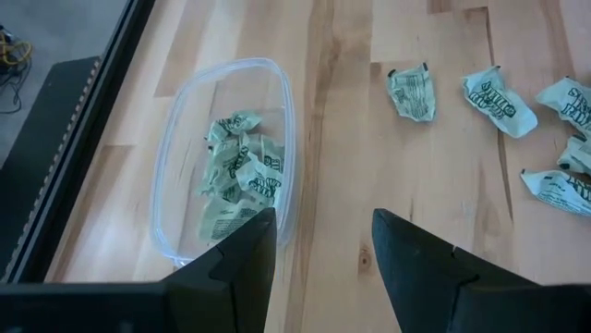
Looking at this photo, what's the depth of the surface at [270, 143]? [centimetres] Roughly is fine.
Approx. 23 centimetres

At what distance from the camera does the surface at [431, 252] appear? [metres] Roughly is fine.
Approx. 0.07 metres

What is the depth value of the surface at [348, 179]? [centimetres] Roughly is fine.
Approx. 21 centimetres

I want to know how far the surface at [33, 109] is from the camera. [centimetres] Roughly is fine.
Approx. 186 centimetres

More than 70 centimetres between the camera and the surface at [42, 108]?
Yes

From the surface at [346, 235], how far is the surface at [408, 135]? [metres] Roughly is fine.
Approx. 0.08 metres

